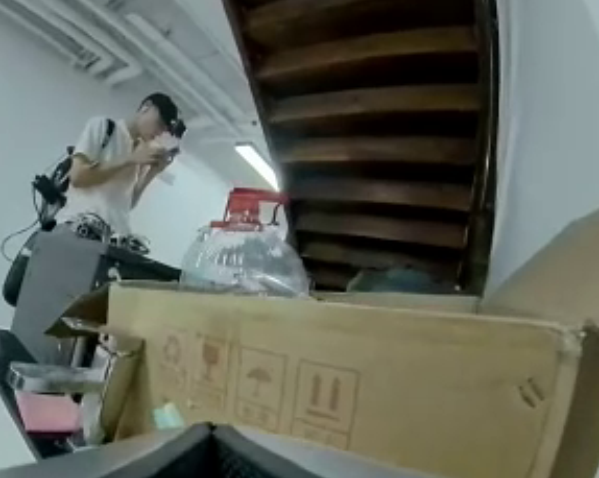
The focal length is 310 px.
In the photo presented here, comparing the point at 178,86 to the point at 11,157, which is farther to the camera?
the point at 178,86

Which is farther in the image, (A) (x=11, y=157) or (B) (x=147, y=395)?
(A) (x=11, y=157)

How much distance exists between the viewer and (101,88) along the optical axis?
2.08 m

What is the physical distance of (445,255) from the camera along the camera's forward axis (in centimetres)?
202.0

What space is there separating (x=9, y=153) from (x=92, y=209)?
4.197 feet

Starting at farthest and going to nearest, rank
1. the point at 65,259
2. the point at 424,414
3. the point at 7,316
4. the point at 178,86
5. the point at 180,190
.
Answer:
the point at 180,190
the point at 178,86
the point at 7,316
the point at 65,259
the point at 424,414

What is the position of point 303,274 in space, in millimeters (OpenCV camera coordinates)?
(8, 62, 561)

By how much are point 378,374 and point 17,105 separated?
8.414 feet

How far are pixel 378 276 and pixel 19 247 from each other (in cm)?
222.1

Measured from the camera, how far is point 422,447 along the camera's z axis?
7.50 inches

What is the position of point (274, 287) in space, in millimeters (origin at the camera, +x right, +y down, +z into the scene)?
(-39, 78, 511)

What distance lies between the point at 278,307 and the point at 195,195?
284.0cm

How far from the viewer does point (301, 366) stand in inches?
9.47

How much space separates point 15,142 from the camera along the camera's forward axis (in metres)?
1.56

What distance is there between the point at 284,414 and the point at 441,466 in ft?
0.40

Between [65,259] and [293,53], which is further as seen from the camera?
[293,53]

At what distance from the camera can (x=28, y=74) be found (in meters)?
1.57

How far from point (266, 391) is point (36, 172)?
7.803 feet

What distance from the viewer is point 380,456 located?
200 mm

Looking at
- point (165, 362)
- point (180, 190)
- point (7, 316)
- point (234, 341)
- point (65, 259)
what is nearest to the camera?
point (234, 341)

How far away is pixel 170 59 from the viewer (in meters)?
1.93

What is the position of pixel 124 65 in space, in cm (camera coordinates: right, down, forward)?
(-118.5, -130.5, 192.2)

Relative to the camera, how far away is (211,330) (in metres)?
0.29
